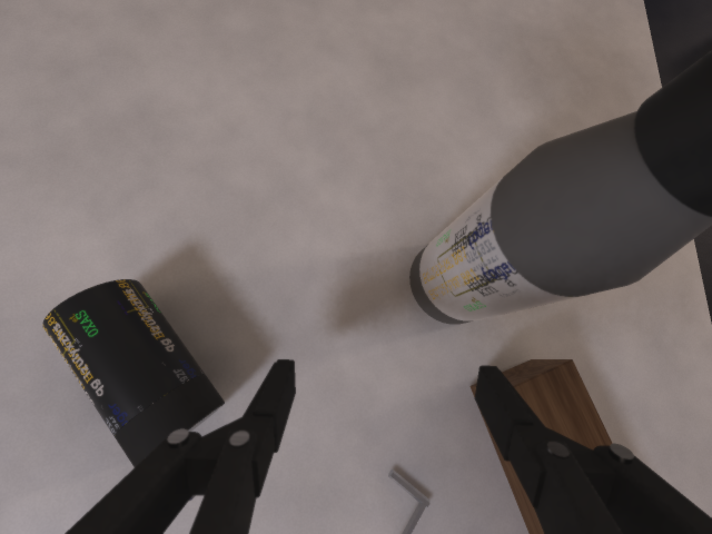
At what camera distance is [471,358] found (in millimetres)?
164

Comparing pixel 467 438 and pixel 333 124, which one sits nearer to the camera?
pixel 467 438

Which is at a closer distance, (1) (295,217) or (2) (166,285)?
(2) (166,285)

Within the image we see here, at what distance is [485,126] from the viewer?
8.22 inches

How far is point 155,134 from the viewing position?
6.60 inches

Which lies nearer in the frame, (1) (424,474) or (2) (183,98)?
(1) (424,474)

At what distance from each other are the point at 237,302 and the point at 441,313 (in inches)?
3.80

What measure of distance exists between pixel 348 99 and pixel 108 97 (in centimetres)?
12.9

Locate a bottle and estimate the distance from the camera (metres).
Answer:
(580, 211), 0.075 metres

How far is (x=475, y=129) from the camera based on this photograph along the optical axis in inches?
8.13

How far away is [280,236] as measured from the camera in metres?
0.164

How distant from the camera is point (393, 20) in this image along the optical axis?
0.725 ft

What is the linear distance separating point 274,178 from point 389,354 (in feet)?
0.358

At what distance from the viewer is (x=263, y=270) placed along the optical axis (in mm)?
158

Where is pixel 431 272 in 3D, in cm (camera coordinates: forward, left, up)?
(14.3, -3.3, -0.2)

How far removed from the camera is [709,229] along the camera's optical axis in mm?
1498

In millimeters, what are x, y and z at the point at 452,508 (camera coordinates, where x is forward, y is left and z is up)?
(143, -43, -107)

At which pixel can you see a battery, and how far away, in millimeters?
(131, 365), 108 millimeters

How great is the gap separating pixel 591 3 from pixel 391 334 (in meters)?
0.324
